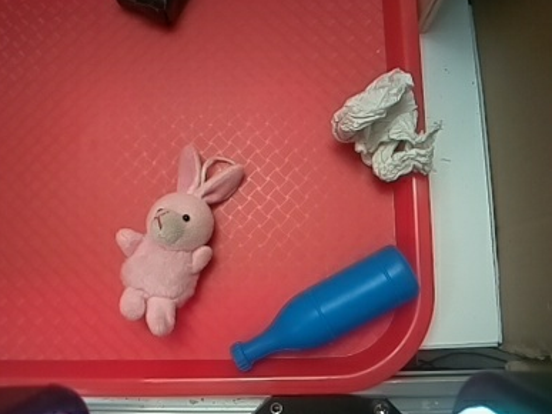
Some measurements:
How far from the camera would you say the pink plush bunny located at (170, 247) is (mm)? roughly 241 millimetres
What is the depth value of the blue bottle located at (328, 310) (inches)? roughly 9.3 inches
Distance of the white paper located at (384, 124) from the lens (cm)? roughly 25.4 centimetres
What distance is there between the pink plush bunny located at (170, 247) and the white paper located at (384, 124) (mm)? roughly 130 millimetres
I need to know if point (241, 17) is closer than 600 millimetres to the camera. yes
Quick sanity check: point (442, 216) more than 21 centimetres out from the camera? yes
